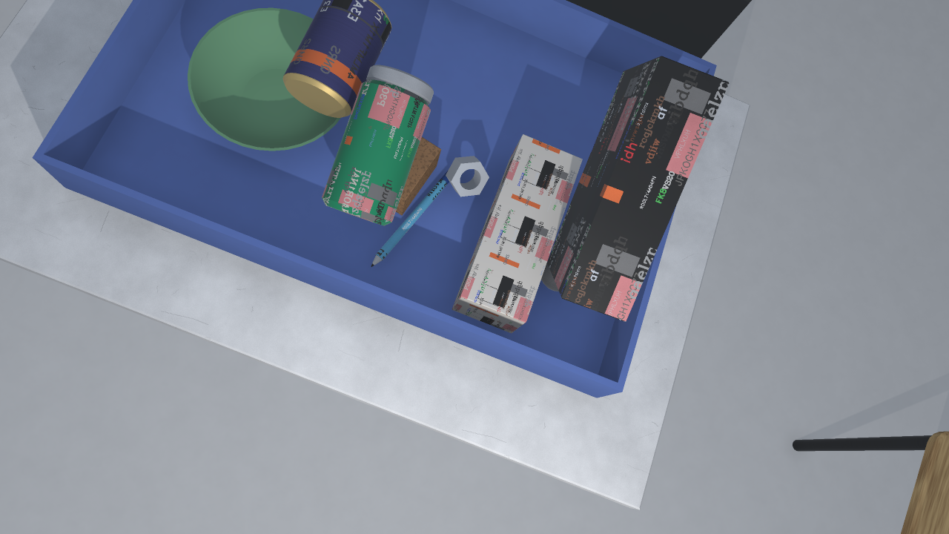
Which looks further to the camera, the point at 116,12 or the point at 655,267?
the point at 116,12

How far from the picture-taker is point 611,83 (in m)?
0.842

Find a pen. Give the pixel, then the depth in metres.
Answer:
(411, 219), 0.742 metres

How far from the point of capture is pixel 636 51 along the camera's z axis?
0.803m

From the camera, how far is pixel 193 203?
2.353 ft

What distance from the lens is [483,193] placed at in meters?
0.775

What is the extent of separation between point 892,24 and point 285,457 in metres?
2.196

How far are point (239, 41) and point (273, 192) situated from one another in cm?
17.4

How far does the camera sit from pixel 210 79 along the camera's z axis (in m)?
0.732

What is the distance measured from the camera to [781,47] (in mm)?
2045

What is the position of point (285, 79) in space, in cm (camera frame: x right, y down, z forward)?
(-18.7, -18.5, 67.2)

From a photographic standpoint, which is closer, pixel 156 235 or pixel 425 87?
pixel 425 87

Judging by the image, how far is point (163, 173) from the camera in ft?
2.364

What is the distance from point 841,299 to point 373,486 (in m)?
1.334

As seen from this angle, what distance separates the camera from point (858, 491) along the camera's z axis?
1.715 metres

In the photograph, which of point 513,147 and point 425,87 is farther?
point 513,147

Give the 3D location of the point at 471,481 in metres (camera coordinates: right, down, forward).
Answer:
(-0.006, 0.494, 1.566)

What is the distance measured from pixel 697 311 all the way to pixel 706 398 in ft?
0.737

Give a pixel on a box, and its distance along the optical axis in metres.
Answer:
[518, 235], 0.698 metres
